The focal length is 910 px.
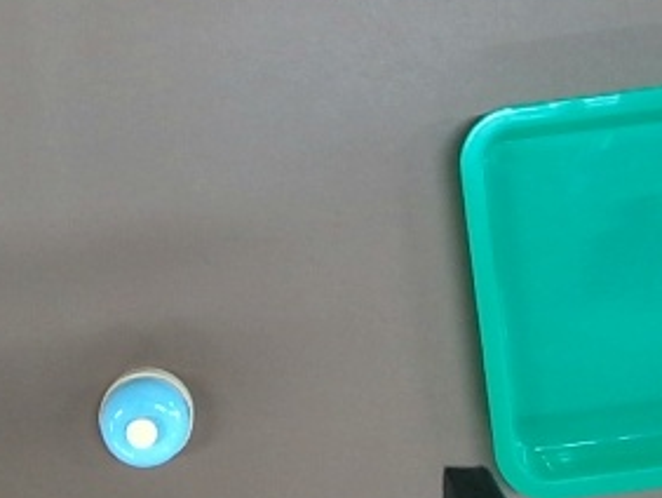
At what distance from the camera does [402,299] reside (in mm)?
641

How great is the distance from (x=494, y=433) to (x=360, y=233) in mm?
160

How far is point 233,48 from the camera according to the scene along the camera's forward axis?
0.605 meters

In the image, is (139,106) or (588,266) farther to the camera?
(588,266)

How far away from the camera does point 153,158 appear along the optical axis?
61.0cm

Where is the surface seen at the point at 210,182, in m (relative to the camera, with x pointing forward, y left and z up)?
(0.616, 0.083, 0.046)

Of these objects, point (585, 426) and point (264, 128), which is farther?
point (585, 426)

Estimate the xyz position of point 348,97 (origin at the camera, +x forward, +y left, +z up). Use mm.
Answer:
(618, -11, 104)

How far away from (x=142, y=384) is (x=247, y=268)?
104 mm

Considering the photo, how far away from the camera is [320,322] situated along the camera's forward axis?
2.093 feet

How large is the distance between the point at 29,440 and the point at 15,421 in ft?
0.054

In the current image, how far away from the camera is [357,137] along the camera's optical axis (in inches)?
24.50

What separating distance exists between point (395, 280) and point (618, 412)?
18.0 centimetres

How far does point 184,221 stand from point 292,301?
9.2 cm

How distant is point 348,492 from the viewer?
2.156 ft

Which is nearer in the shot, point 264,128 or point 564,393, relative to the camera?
point 264,128

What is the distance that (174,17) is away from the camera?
598mm

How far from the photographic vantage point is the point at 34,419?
627mm

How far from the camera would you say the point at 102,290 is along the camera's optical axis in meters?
0.619

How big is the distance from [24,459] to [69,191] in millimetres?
190

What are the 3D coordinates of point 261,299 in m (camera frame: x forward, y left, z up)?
(0.632, 0.049, -0.034)
